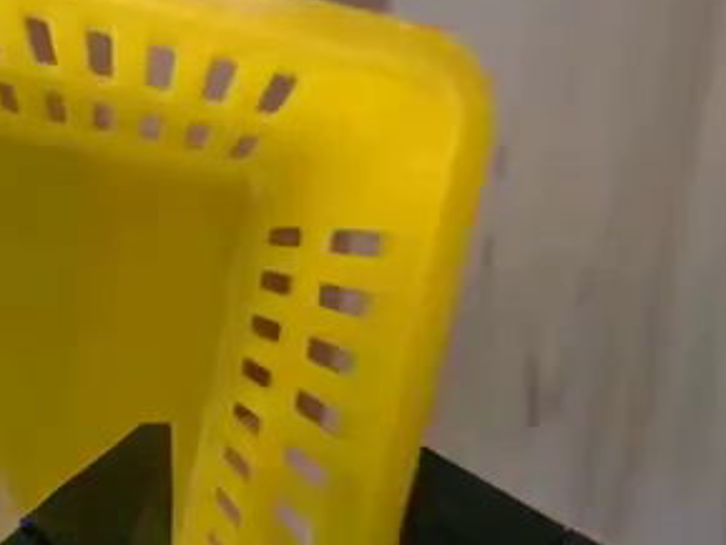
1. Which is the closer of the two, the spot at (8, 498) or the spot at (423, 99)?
the spot at (423, 99)
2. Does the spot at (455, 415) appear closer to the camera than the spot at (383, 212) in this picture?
nope
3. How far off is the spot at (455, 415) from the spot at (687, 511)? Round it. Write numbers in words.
five centimetres
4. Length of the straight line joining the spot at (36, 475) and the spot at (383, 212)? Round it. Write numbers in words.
eight centimetres
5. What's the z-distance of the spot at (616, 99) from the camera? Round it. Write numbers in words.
fifteen centimetres
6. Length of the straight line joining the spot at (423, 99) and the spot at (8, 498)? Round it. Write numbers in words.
ten centimetres
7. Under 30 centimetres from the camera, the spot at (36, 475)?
yep
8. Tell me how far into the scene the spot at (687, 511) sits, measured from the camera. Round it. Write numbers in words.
sixteen centimetres
